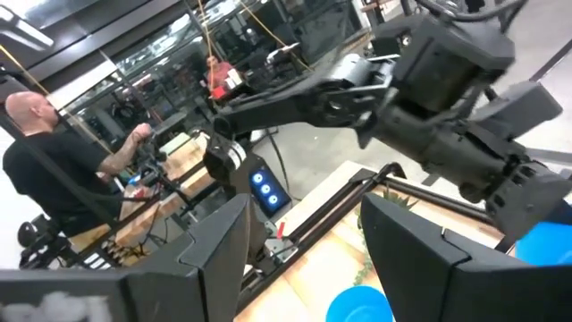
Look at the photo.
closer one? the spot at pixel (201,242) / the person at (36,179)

The nearer one is the spot at pixel (201,242).

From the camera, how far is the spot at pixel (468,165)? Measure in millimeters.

Close to 262 mm.

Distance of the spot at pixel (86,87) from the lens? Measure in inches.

It's 167.0 in away.

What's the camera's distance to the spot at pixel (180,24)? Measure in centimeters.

Approximately 445.8 cm.

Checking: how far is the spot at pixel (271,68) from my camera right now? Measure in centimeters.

469.5 cm, roughly.

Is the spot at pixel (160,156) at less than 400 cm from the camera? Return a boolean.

true

